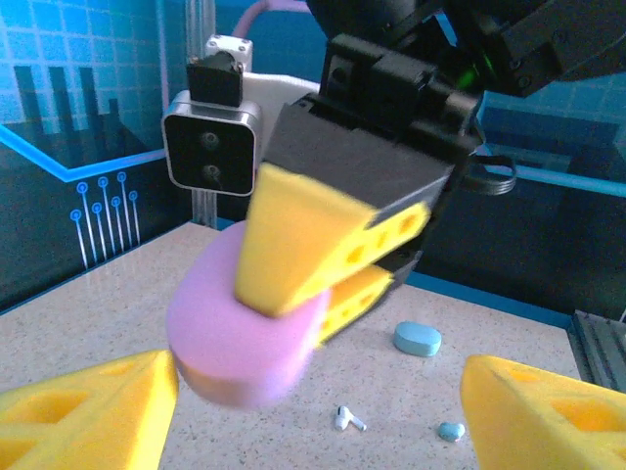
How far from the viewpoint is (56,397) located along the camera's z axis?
0.227 ft

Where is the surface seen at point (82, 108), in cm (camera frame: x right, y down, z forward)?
(-33.5, -18.3, 54.8)

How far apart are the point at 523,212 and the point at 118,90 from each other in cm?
66.5

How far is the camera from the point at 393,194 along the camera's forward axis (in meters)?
0.100

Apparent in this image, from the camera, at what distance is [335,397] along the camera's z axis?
416 millimetres

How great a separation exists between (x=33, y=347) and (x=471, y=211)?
641 millimetres

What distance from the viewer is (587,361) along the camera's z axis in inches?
20.02

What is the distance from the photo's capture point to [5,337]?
452 millimetres

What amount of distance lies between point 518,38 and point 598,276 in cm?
56.5

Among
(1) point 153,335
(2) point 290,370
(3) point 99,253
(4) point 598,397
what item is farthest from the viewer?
(3) point 99,253

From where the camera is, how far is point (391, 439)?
0.374 metres

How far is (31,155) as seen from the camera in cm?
50.1

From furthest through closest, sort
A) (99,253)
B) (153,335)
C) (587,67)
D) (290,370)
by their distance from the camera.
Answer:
(99,253) → (153,335) → (587,67) → (290,370)

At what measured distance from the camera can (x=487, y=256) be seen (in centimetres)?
64.1

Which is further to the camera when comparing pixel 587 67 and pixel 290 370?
pixel 587 67

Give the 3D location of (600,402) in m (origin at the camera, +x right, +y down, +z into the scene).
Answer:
(0.050, 0.030, 0.066)

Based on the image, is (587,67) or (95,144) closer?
(587,67)

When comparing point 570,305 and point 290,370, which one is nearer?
point 290,370

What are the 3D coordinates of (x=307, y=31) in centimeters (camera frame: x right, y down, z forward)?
(-0.9, -33.8, 63.1)

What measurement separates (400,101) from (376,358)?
404 millimetres

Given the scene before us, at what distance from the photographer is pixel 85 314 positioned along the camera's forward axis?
0.502 metres

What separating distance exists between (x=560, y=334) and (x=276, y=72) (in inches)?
24.58

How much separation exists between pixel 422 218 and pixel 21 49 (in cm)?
56.2
